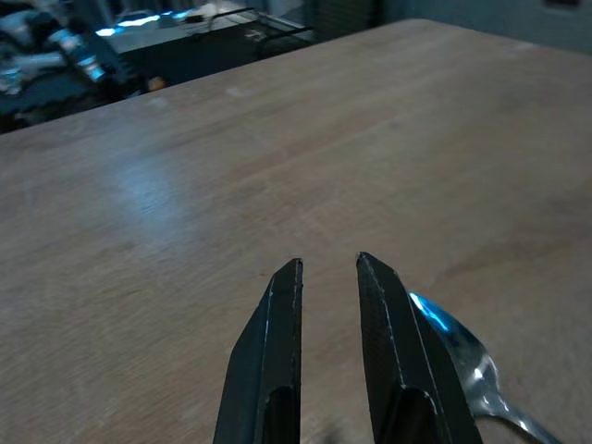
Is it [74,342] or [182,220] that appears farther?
[182,220]

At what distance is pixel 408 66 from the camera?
471 millimetres

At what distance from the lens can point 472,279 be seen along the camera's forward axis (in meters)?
0.215

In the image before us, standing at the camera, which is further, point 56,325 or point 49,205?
point 49,205

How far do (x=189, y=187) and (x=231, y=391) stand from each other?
0.253 metres

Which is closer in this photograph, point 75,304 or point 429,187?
point 75,304

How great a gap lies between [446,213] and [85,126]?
369 millimetres

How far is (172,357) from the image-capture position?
19.1cm

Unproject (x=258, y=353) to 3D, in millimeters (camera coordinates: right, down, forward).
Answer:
(-8, 26, 72)

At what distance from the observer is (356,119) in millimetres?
372

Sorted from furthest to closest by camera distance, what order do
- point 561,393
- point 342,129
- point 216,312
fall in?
point 342,129, point 216,312, point 561,393

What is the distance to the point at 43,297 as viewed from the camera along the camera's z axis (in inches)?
8.97

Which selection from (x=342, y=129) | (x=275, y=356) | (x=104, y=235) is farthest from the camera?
(x=342, y=129)

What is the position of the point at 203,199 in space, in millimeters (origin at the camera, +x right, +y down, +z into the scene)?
(-73, -15, 288)

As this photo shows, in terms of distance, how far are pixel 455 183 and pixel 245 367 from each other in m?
0.255

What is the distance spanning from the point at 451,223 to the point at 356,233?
0.209 ft

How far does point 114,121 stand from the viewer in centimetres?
40.2

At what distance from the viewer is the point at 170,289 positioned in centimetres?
22.4

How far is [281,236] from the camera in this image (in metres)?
0.252

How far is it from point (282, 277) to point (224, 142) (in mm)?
281

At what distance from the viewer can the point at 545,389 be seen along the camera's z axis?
0.167 metres

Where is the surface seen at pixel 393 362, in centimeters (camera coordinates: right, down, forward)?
(1.8, 2.7, 6.9)

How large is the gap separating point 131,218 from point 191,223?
47mm
